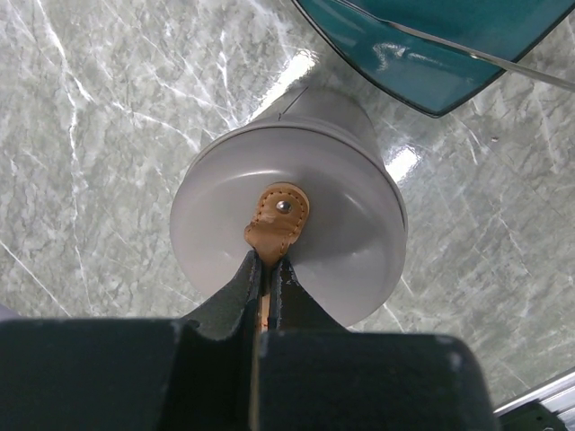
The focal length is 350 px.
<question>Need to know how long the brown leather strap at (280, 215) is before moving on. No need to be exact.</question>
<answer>3 cm</answer>
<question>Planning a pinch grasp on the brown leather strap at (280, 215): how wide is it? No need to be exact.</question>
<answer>2 cm</answer>
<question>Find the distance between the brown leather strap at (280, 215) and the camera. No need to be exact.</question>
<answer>13 cm</answer>
